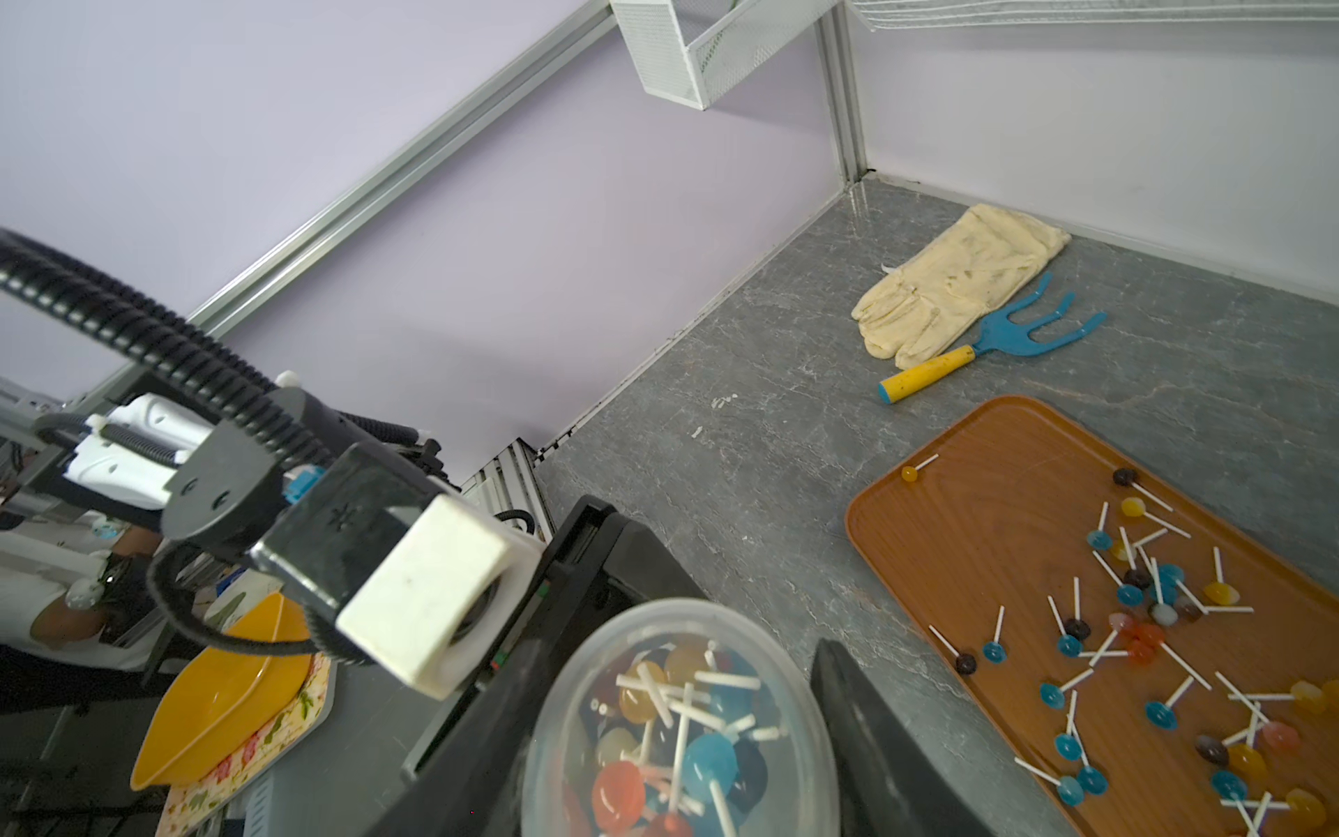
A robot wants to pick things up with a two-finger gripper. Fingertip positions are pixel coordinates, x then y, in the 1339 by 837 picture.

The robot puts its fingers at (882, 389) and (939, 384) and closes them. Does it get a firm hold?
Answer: No

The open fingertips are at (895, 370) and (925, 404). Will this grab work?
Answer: Yes

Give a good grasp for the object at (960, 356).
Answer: [[894, 370], [927, 403]]

